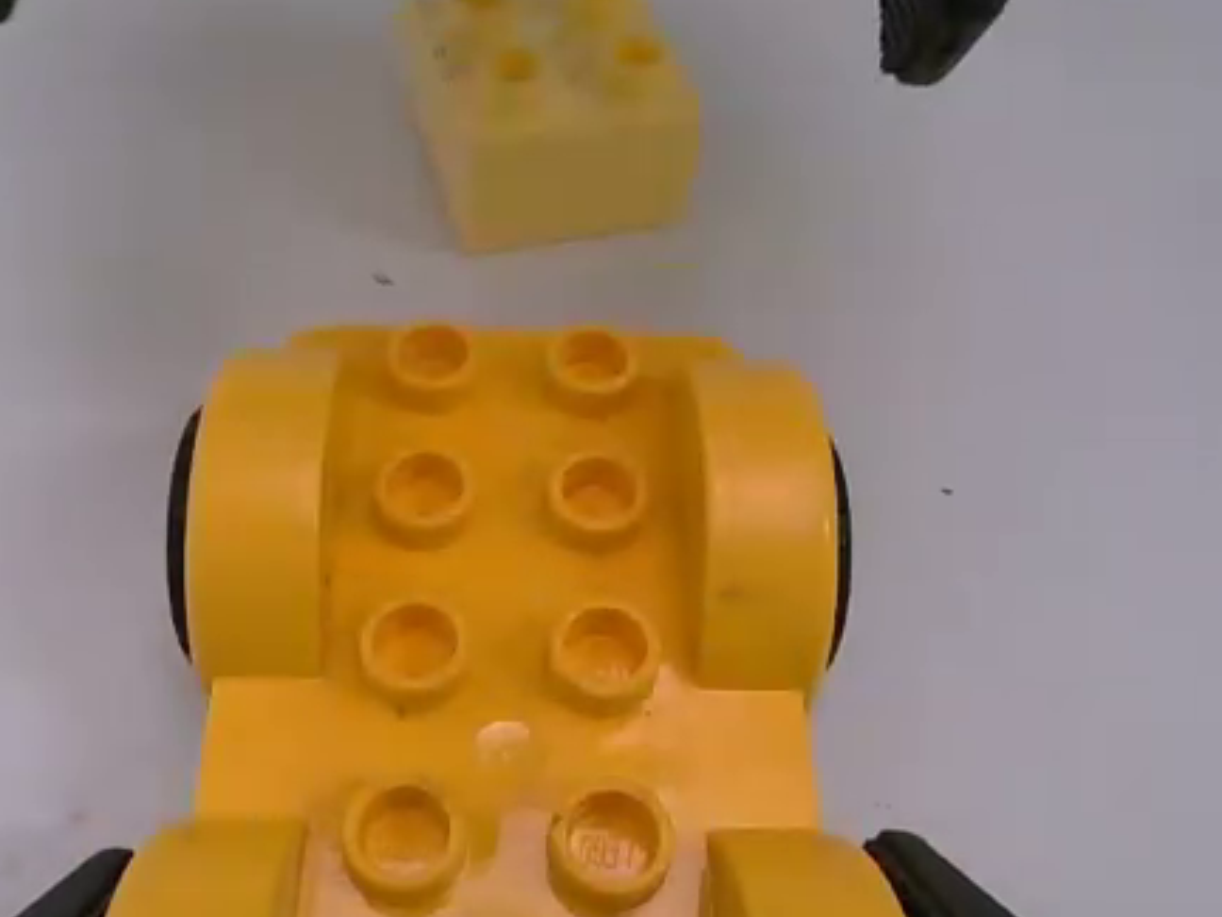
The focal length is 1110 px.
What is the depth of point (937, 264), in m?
0.156
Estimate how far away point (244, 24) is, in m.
0.180
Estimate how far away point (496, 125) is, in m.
0.137
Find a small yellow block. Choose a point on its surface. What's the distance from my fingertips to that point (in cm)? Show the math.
Where the fingertips would meet: at (502, 907), depth ≈ 9.5 cm
Small yellow block: at (558, 131), depth ≈ 13.7 cm
Forward = object depth - fingertip depth = 13.7 - 9.5 = 4.2 cm
Right of the fingertips ≈ 0.7 cm
Down from the fingertips ≈ -8.1 cm
Straight-line distance = √(forward² + right² + down²) = √(4.2² + 0.7² + (-8.1)²) = 9.2 cm
